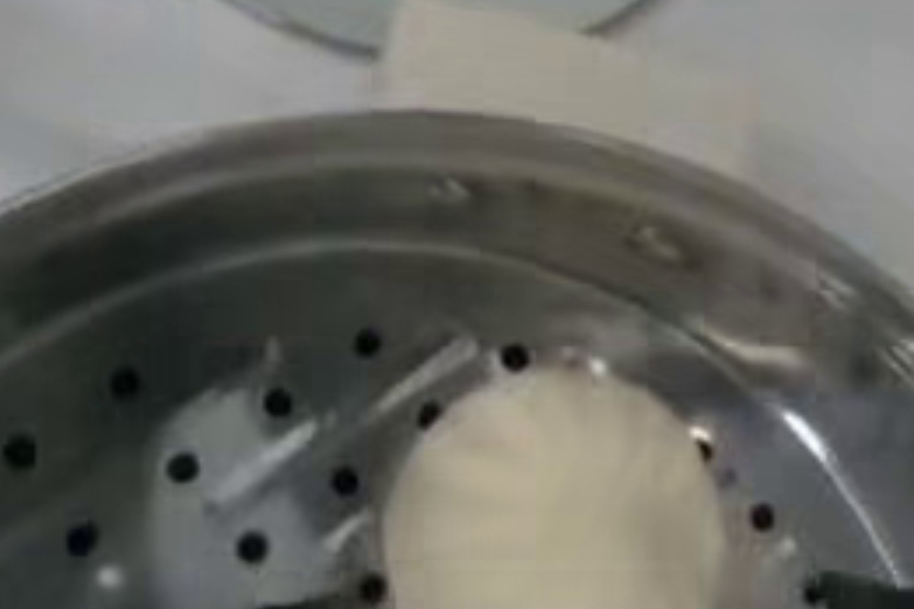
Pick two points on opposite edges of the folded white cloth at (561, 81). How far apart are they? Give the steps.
True size ≈ 7.8 cm
Edges: (386, 46), (753, 121)
Size in pixels = √((753 - 386)² + (121 - 46)²) = 375 px
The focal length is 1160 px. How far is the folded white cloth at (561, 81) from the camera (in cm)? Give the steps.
Distance = focal length · true size / size in pixels = 1160 · 7.8 / 375 = 24.1 cm
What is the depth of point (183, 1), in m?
0.425
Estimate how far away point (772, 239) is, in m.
0.221
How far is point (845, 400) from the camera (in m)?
0.251
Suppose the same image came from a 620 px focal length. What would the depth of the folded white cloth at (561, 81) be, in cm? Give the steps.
Distance = focal length · true size / size in pixels = 620 · 7.8 / 375 = 12.9 cm
